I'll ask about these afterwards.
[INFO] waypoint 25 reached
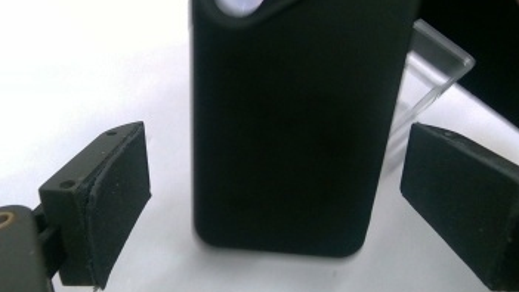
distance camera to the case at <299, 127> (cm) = 11.7
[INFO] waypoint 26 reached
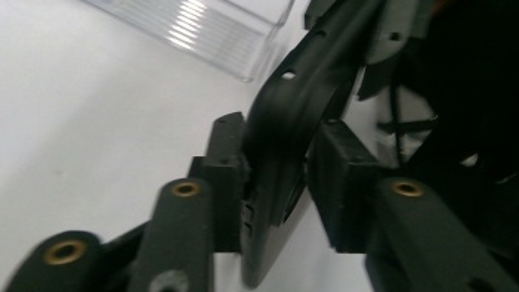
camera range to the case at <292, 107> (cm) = 9.2
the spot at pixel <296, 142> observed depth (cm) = 9.4
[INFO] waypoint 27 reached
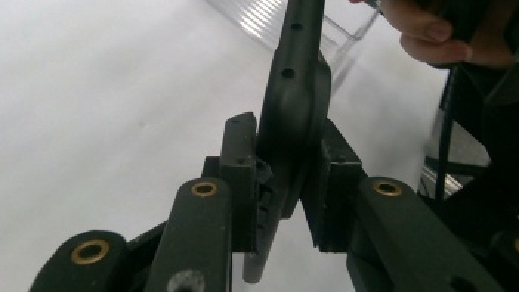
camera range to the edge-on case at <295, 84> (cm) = 8.9
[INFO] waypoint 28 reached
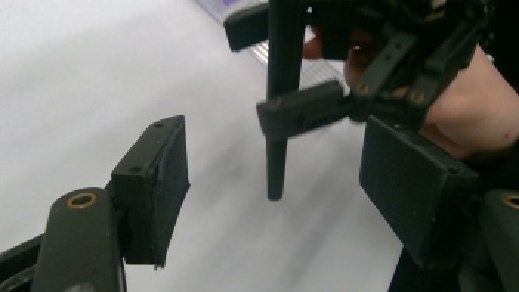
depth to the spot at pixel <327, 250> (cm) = 28.8
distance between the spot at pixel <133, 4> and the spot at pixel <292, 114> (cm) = 27.2
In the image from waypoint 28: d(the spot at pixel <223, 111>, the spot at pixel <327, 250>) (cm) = 15.9
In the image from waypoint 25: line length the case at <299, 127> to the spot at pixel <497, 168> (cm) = 6.0
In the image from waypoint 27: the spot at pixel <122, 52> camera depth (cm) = 27.6
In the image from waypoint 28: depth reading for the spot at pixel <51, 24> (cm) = 27.5
